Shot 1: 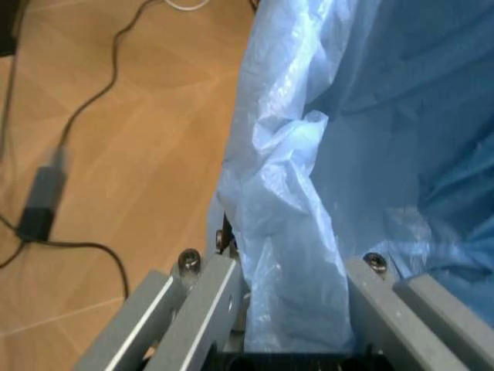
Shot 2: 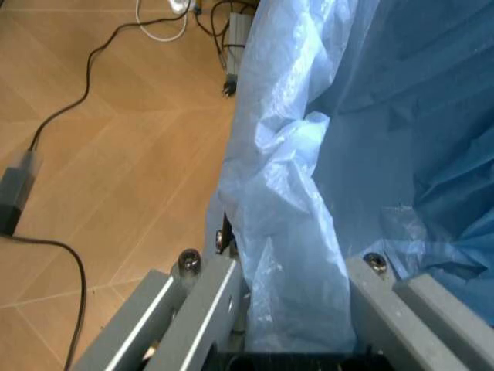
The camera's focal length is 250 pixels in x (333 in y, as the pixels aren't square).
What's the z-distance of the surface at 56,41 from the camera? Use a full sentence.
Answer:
The camera sees the surface at 56,41 at a depth of 84.2 centimeters.
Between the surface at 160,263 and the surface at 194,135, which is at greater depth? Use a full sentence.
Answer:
Looking at the surface at 160,263 and the surface at 194,135, the one further back is the surface at 194,135.
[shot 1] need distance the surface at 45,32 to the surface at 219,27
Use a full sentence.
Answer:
The surface at 45,32 and the surface at 219,27 are 54.9 centimeters apart.
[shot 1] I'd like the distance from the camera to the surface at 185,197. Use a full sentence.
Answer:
The z-distance from the camera to the surface at 185,197 is 55.9 centimeters.
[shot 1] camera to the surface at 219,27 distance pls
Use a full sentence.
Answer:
The z-distance from the camera to the surface at 219,27 is 77.5 centimeters.
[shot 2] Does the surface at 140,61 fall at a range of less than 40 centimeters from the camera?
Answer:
nope
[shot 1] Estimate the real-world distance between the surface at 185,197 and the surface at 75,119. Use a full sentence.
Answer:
As the crow flies, the surface at 185,197 to the surface at 75,119 is 35.7 centimeters.
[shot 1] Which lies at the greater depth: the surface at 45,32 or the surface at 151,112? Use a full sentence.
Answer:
Comparing how far the surface at 45,32 and the surface at 151,112 are from the camera, the farther is the surface at 45,32.
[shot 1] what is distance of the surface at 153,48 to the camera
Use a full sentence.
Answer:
The range from the camera to the surface at 153,48 is 74.5 centimeters.
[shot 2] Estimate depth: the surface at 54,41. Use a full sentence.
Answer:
The depth of the surface at 54,41 is 84.1 centimeters.
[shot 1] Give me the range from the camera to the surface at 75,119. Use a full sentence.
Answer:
The surface at 75,119 is at a depth of 64.8 centimeters.
